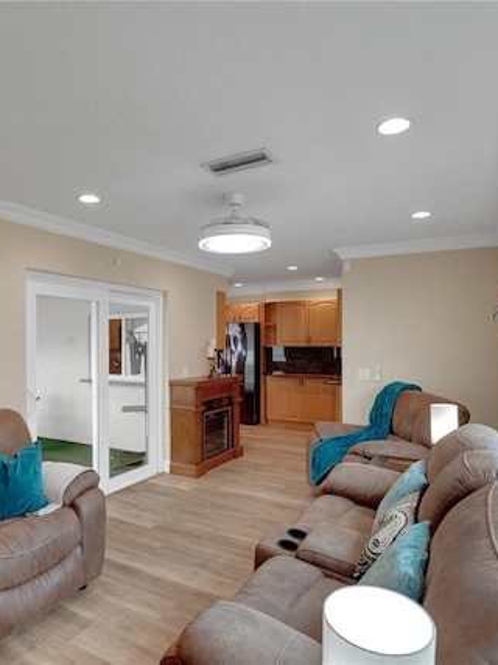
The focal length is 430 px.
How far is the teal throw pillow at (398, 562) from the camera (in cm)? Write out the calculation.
Edges: (427, 521), (404, 595)
True span: about 24.2 cm
Span in pixels = sqrt((427 - 404)^2 + (595 - 521)^2) = 77 px
Distance = focal length * true span / span in pixels = 430 * 24.2 / 77 = 135.1 cm
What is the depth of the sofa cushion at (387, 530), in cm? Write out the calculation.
Edges: (422, 491), (356, 580)
True span: about 45.3 cm
Span in pixels = sqrt((422 - 356)^2 + (580 - 491)^2) = 111 px
Distance = focal length * true span / span in pixels = 430 * 45.3 / 111 = 175.5 cm
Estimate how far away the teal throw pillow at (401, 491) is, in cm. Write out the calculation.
Edges: (374, 517), (426, 468)
True span: about 35.0 cm
Span in pixels = sqrt((426 - 374)^2 + (517 - 468)^2) = 71 px
Distance = focal length * true span / span in pixels = 430 * 35.0 / 71 = 212.0 cm
